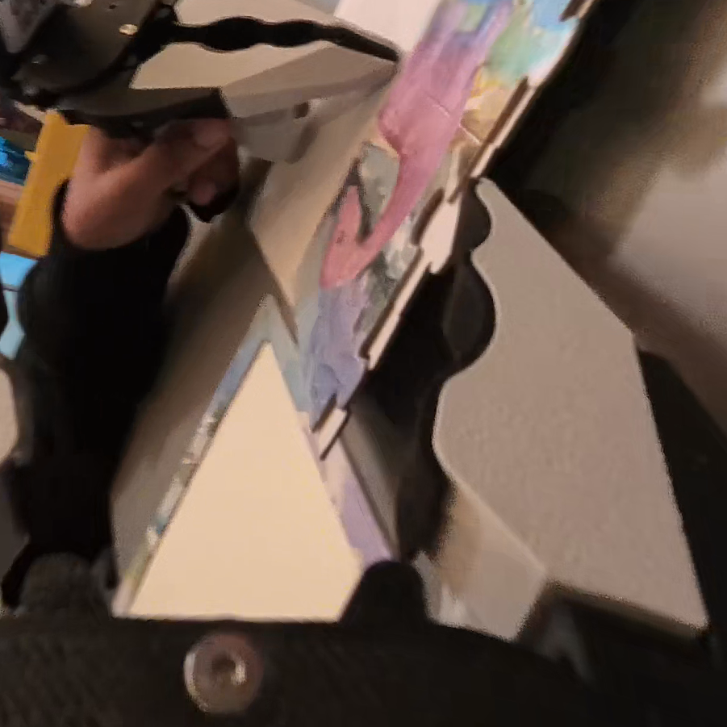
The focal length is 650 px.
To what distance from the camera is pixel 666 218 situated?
0.14m

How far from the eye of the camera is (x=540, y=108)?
0.17 metres

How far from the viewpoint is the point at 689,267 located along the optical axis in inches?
5.41

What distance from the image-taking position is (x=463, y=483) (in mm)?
76

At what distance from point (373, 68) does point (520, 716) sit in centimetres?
21.5

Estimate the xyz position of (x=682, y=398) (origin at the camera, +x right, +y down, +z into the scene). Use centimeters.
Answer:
(3.7, 0.2, 9.0)

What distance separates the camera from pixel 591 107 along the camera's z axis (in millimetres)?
160

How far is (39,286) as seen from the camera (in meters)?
0.35

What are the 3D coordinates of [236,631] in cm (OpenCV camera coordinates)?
(-1.1, 2.1, 5.8)

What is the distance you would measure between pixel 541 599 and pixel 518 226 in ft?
0.21

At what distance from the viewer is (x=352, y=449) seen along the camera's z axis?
8.55 inches

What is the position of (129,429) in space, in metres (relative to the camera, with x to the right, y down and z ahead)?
(-0.158, 0.041, 0.431)

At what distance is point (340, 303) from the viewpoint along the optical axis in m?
0.20

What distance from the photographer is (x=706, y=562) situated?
2.94 inches
